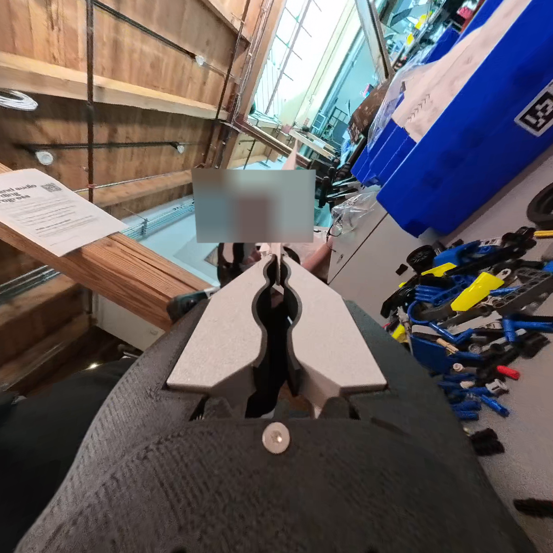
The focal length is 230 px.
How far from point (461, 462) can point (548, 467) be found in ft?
0.411

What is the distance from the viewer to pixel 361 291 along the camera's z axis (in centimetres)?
42.2

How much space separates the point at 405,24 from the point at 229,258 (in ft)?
17.466

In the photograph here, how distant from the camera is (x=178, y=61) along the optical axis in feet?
10.505

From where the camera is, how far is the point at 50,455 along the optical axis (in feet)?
0.778

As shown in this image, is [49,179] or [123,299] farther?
[49,179]

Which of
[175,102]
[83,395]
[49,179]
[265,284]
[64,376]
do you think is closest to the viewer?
[265,284]

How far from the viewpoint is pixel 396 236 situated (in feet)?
1.363

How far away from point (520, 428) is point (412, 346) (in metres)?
0.086

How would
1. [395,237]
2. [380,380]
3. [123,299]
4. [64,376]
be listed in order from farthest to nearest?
1. [64,376]
2. [123,299]
3. [395,237]
4. [380,380]

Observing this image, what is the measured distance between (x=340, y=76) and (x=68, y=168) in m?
5.318

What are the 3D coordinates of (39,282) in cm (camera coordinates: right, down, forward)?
(-278.9, 7.6, 273.2)

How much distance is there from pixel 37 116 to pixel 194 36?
2.408m

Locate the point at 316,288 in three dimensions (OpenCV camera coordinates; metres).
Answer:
(0.018, 0.005, 0.101)

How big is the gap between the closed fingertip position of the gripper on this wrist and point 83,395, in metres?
0.355

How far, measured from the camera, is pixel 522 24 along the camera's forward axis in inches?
6.94

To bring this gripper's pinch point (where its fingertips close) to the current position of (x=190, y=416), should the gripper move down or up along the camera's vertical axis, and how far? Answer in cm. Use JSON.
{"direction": "down", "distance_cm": 4.9}

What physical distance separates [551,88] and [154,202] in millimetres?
4879

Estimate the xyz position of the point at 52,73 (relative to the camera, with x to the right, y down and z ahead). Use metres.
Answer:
(-1.817, -1.644, 1.882)

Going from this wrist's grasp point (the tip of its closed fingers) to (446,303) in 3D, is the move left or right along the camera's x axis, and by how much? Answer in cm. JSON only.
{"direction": "right", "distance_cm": 14.6}

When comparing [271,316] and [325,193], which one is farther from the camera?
[325,193]

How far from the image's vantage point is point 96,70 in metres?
2.368

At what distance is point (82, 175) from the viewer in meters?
2.775

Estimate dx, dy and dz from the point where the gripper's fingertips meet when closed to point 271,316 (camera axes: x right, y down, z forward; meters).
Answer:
(-0.005, 0.050, 0.056)

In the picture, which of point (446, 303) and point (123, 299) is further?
point (123, 299)

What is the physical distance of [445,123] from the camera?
0.219m

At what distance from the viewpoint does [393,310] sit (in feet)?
0.948
